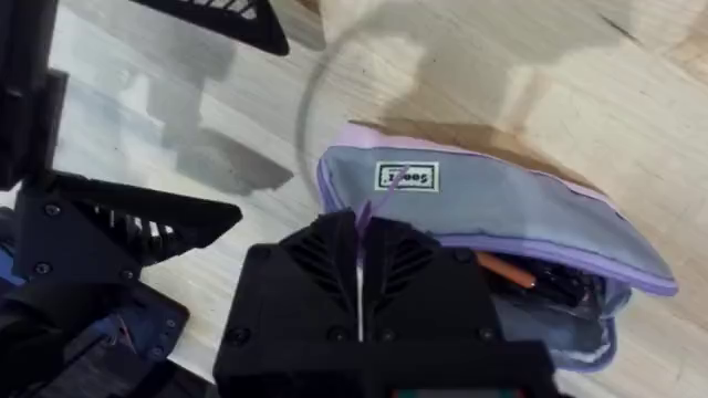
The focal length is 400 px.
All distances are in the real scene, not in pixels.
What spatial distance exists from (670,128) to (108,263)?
1.143 feet

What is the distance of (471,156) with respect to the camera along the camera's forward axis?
0.259 meters

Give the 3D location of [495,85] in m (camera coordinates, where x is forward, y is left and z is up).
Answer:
(0.277, -0.093, 0.074)

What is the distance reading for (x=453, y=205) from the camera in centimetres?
23.3

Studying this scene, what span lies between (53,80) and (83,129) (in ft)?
0.610

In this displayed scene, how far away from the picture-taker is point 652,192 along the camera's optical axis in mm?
287

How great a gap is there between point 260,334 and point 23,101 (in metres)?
0.133

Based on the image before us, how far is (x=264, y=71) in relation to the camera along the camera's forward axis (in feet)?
0.971

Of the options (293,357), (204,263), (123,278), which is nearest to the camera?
(293,357)

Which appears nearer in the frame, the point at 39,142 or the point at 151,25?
the point at 39,142

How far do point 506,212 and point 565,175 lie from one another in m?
0.094

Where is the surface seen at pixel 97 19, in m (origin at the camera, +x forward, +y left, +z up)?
(0.300, 0.193, 0.129)

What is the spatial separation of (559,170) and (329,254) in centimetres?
21.4

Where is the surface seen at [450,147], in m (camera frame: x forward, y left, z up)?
(0.271, -0.062, 0.031)

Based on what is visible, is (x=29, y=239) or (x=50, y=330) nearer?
(x=29, y=239)

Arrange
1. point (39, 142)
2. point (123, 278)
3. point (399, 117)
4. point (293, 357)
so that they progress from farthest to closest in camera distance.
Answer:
point (399, 117), point (123, 278), point (39, 142), point (293, 357)

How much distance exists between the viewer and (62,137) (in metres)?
0.339

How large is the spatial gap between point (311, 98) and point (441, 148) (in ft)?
0.339

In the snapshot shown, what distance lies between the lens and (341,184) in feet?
0.808

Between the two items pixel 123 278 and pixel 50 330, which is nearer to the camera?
pixel 123 278

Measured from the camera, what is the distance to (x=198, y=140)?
1.058 feet

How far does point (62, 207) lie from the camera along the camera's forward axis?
0.181m

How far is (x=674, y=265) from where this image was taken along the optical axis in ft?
0.994
